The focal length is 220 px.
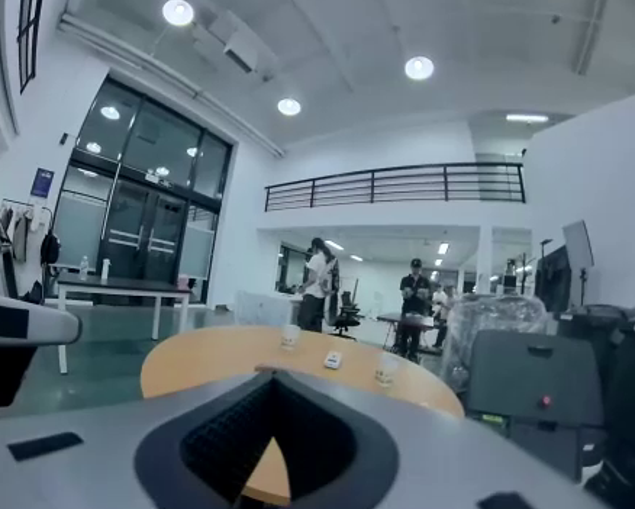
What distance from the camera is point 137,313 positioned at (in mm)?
2890

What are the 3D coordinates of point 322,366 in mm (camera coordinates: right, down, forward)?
(27, 378, 697)

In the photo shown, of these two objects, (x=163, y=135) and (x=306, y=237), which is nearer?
(x=163, y=135)

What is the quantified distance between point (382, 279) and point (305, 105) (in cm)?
483.2

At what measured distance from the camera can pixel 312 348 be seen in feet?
2.850

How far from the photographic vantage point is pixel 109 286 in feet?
3.989

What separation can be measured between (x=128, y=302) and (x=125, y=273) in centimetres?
59.3

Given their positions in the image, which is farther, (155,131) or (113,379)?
(155,131)

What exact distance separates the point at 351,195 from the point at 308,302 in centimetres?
297.3

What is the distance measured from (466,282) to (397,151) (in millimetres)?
3493

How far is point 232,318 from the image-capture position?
4172 millimetres

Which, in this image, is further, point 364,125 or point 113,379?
point 364,125

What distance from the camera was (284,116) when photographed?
5125 mm

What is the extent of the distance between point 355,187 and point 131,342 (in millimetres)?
4778

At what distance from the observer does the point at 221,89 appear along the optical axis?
405.9 centimetres

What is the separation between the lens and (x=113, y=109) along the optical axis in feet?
8.724

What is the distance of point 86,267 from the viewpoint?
47.64 inches

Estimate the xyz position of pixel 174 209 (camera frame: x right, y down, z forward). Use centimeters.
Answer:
(-304.6, -102.6, 405.0)

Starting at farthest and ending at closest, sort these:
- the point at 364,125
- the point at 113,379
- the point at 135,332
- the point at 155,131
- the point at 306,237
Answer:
the point at 306,237 → the point at 364,125 → the point at 155,131 → the point at 135,332 → the point at 113,379

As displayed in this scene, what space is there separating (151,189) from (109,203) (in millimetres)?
915

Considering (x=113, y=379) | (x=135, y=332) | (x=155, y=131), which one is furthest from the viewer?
(x=155, y=131)

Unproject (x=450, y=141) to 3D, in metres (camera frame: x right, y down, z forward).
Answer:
(2.651, -2.183, 3.870)

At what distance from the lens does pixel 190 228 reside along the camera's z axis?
4.411 m
